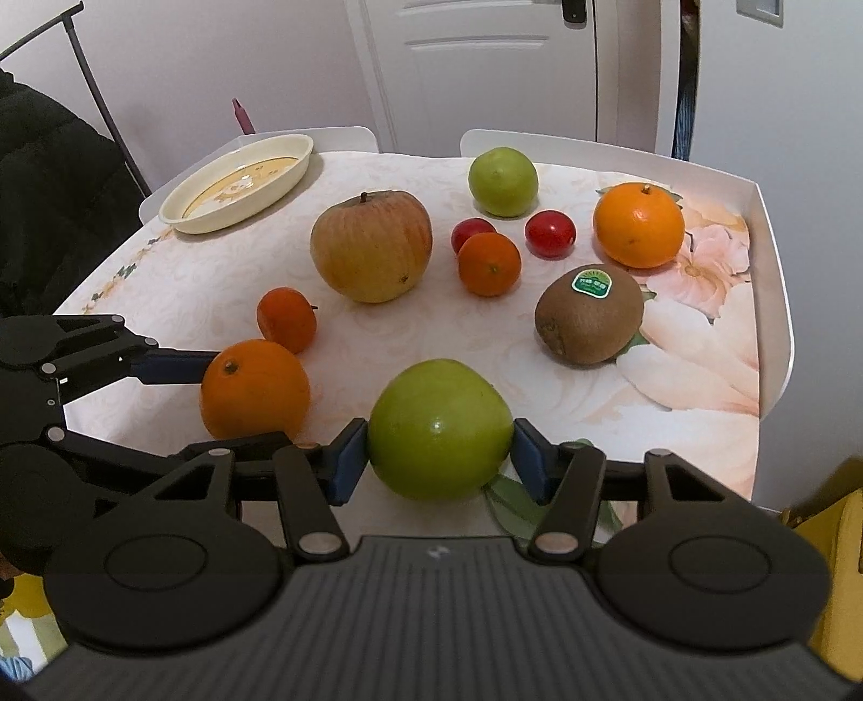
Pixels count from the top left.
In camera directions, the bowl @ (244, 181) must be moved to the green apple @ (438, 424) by 24.1 centimetres to the right, 21.6 centimetres down and 32.2 centimetres back.
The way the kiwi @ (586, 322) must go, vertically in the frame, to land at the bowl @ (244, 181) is up.
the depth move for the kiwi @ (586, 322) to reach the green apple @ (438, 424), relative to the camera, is closer
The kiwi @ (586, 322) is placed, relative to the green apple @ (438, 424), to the right in this shot.
